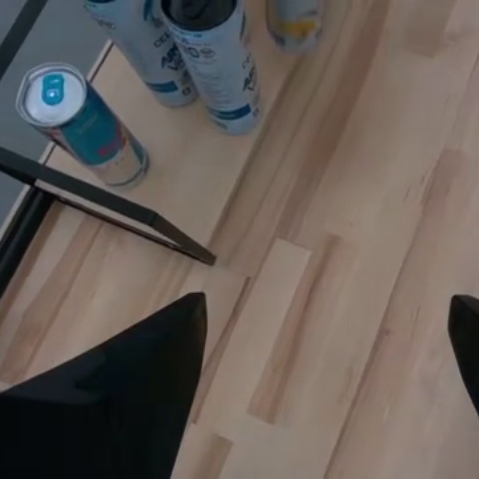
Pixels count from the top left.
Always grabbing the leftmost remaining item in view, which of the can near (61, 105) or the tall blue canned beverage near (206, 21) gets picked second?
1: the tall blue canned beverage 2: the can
1
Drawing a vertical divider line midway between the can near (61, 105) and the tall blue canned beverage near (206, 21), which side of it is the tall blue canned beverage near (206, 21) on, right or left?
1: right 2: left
1
